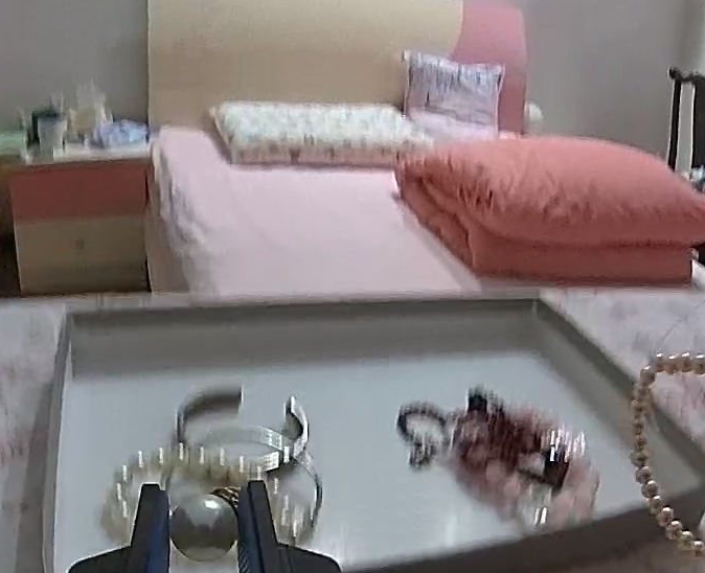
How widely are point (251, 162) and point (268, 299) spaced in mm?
1528

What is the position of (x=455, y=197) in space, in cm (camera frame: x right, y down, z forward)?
(24.9, -21.2, 151.9)

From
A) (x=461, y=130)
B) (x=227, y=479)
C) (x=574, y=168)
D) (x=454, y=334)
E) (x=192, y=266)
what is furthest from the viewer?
(x=461, y=130)

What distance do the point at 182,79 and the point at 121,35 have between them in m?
0.271

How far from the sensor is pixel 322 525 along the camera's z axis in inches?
10.85

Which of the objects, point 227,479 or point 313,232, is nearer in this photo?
point 227,479

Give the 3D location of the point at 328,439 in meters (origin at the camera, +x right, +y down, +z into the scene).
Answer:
(-0.011, 0.080, 0.332)

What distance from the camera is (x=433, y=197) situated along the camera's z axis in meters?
1.624

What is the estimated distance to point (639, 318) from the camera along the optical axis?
0.544 m

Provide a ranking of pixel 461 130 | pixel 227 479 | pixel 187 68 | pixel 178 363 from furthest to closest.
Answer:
pixel 461 130 > pixel 187 68 > pixel 178 363 > pixel 227 479

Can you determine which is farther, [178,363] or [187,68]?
[187,68]

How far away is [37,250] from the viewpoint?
188.7cm

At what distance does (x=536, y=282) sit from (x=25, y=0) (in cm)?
182.3

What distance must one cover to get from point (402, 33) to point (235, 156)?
90.6 cm

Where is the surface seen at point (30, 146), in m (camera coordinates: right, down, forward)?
(-1.008, -0.471, 1.858)

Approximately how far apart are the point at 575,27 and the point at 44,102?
7.289 feet

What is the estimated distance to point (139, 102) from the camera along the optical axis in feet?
7.002

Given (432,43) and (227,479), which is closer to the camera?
(227,479)

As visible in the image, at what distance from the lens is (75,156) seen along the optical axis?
71.93 inches

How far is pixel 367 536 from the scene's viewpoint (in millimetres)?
274

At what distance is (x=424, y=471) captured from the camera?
321mm

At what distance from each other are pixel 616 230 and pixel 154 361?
126.7 centimetres

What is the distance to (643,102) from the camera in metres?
2.890
